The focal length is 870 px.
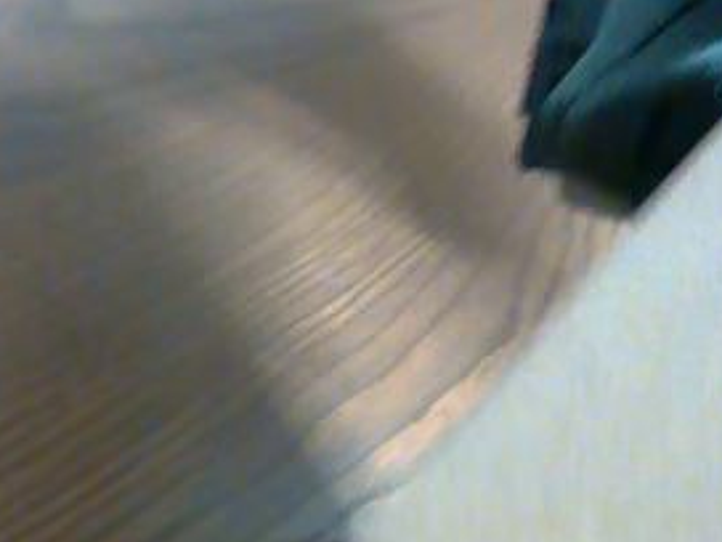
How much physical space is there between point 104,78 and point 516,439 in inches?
11.00

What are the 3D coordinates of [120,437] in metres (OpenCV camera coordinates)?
(-0.083, 0.057, 0.284)

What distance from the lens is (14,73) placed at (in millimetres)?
312

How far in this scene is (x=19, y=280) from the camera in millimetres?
279

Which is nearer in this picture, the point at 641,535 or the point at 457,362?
the point at 641,535

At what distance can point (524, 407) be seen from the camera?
0.389 ft

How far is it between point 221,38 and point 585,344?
316 millimetres

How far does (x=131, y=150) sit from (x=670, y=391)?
260 mm

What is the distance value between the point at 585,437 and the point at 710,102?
0.513 ft

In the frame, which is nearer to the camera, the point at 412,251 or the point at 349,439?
the point at 349,439

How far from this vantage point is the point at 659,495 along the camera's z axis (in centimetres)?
11.0

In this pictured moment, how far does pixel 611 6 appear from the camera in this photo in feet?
0.84

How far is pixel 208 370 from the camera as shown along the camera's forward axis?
324 mm

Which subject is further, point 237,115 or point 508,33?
point 508,33

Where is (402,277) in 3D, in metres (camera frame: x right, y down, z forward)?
(0.018, 0.004, 0.437)

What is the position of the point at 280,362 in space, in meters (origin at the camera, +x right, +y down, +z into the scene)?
(-0.034, 0.038, 0.353)

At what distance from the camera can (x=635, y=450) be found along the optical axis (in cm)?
11.5

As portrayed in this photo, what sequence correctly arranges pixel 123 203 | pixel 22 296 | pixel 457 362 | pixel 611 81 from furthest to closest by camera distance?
pixel 457 362
pixel 123 203
pixel 22 296
pixel 611 81

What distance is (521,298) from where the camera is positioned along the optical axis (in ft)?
1.68

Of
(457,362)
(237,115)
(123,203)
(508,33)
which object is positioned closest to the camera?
(123,203)

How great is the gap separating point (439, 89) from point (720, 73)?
30.2cm

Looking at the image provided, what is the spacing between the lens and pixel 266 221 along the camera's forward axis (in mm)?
381

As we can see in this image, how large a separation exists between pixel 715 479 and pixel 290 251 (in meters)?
0.28
